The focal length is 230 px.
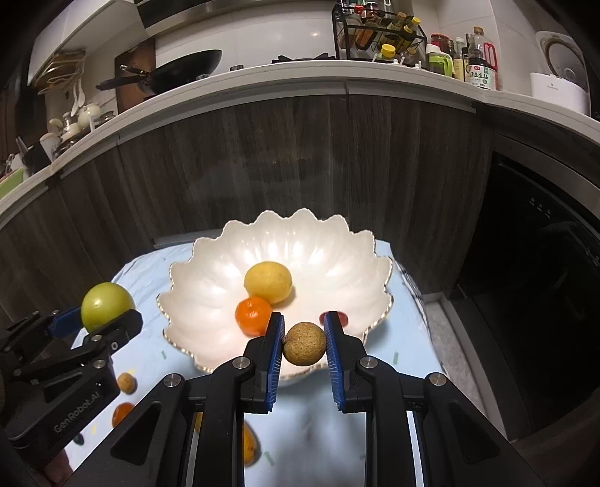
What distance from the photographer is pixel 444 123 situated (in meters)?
0.41

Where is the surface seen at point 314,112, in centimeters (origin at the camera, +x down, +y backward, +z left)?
(-31.0, -42.3, -2.5)

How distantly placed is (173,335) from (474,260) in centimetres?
76.6

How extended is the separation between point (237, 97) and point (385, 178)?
1.282ft

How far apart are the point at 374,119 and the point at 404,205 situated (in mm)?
240

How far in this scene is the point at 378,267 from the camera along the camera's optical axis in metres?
0.27

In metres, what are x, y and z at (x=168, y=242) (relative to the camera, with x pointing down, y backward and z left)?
(-0.045, -0.605, 0.397)

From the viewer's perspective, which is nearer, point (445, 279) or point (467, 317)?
point (467, 317)

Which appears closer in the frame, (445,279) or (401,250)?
(401,250)

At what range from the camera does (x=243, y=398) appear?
61 mm

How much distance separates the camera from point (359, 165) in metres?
0.50

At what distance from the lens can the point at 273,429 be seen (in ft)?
0.58

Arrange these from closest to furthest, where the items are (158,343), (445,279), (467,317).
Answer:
(158,343)
(467,317)
(445,279)

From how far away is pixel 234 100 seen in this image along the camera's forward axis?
1.298 ft

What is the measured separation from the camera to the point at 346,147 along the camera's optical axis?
471 mm

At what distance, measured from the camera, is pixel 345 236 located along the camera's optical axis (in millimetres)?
333

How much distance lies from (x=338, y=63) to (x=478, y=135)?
411mm

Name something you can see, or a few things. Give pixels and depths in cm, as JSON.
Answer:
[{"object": "apple", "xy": [107, 306], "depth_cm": 11.3}, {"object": "lemon", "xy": [268, 281], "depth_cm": 27.2}, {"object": "small brown round fruit", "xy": [304, 342], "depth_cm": 10.1}]
